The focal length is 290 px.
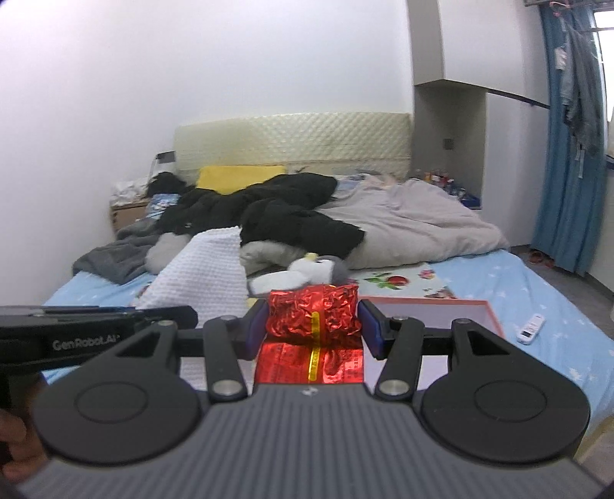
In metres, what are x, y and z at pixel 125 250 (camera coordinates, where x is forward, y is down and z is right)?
(0.969, 0.046, -0.745)

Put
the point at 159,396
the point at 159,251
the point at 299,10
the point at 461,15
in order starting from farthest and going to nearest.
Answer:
the point at 299,10 → the point at 461,15 → the point at 159,251 → the point at 159,396

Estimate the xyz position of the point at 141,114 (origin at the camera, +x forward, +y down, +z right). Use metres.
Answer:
(1.868, -1.012, -1.385)

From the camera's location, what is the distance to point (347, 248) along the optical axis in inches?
32.09

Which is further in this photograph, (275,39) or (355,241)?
(275,39)

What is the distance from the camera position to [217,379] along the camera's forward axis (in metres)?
0.064

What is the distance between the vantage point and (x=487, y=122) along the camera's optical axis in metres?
1.576

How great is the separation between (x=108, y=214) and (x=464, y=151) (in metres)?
2.734

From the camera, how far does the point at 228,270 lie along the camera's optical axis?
0.710ft

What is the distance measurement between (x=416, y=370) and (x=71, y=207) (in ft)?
6.500

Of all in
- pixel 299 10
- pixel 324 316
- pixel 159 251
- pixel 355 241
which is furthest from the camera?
pixel 299 10

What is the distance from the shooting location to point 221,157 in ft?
6.579

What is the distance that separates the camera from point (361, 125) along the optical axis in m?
1.972

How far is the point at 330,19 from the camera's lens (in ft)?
5.687

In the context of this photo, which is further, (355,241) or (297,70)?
(297,70)

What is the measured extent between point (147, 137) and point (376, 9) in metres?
2.144

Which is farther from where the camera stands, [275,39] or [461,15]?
[275,39]

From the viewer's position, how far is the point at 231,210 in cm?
93.8

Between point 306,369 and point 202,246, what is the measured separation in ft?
0.432

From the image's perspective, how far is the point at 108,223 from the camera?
5.598 feet

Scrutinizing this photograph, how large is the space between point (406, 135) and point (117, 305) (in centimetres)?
210.8

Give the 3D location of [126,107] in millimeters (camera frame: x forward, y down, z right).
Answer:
(1740, -1040, -1467)

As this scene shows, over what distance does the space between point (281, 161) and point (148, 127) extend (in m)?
1.173
